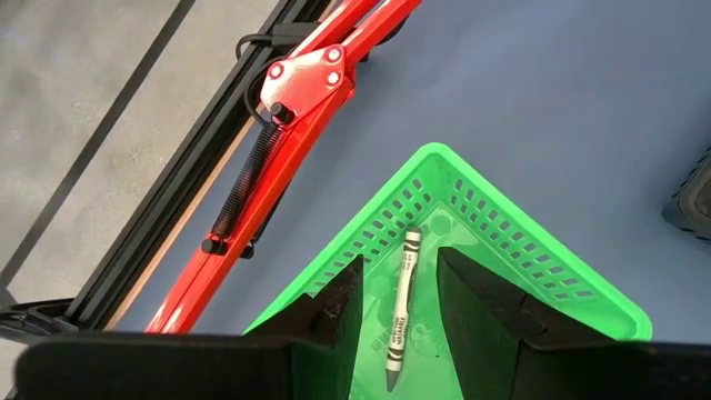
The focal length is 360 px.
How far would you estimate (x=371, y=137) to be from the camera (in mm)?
233

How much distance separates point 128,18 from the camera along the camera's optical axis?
157.2cm

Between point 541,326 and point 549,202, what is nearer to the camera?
point 541,326

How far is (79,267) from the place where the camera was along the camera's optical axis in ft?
4.718

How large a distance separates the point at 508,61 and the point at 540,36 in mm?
23

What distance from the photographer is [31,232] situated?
1549mm

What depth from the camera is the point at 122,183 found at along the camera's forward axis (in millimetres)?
1437

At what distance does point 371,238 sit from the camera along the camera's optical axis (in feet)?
0.614

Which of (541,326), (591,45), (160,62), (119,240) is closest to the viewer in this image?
(541,326)

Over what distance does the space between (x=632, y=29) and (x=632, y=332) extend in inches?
6.63

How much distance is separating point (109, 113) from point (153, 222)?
63.71 inches

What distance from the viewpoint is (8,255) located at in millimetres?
1570

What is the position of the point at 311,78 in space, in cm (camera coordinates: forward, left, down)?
(19.1, 2.5, -6.7)

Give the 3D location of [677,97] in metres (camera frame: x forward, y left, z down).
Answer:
(0.188, -0.168, -0.056)

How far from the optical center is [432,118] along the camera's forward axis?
22.3 centimetres

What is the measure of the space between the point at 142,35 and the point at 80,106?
0.426 m

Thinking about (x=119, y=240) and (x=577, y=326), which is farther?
(x=119, y=240)
